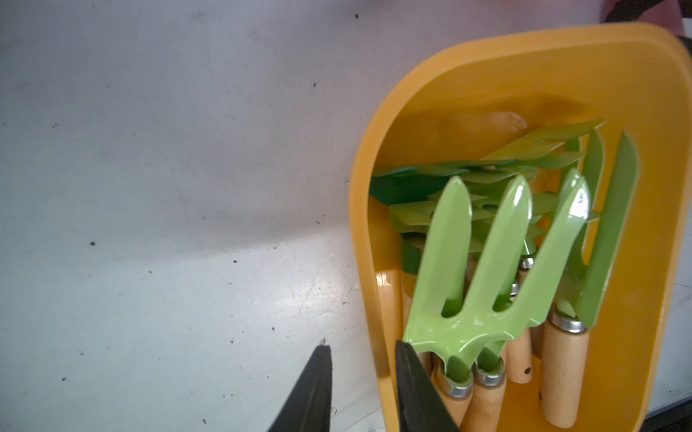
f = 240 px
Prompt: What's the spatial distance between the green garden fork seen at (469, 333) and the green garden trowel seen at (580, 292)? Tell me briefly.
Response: Roughly 7.7 centimetres.

